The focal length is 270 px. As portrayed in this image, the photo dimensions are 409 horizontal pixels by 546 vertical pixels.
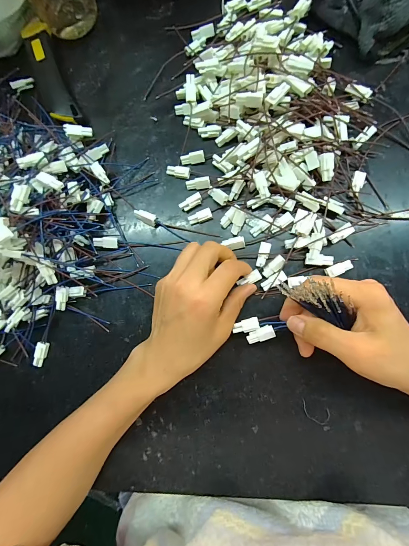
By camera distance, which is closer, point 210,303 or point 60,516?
point 210,303

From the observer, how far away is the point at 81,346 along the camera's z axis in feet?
0.949

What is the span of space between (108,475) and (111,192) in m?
0.290

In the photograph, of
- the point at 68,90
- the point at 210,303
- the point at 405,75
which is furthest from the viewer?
the point at 68,90

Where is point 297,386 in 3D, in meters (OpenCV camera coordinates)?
(0.089, 0.108, 0.261)

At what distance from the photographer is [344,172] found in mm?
272

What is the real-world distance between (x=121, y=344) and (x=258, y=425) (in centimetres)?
15.8

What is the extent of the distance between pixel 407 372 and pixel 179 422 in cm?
20.0

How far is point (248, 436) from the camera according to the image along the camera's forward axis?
264mm

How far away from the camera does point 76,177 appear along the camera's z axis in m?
0.291

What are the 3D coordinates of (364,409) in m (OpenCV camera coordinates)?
(0.148, 0.126, 0.253)

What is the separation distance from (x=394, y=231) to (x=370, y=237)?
0.022 metres

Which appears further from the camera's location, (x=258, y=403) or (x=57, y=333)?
(x=57, y=333)

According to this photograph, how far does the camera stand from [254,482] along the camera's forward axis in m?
0.259

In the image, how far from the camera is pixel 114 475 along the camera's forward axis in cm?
27.2

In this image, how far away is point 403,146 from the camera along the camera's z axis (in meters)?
0.276

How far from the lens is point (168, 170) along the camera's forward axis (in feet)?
0.971

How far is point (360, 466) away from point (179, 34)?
1.586 feet

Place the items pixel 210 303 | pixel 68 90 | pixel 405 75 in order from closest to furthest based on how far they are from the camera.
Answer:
1. pixel 210 303
2. pixel 405 75
3. pixel 68 90

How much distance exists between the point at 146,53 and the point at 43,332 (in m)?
0.338

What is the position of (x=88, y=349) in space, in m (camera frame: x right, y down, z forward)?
(-0.122, 0.080, 0.288)

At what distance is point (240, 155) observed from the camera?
0.262 metres
